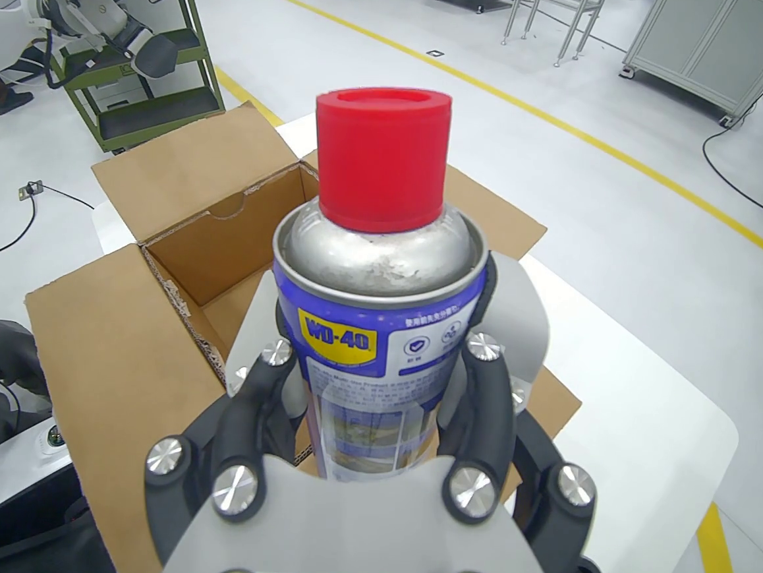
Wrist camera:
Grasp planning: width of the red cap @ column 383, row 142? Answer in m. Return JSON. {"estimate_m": 0.031}
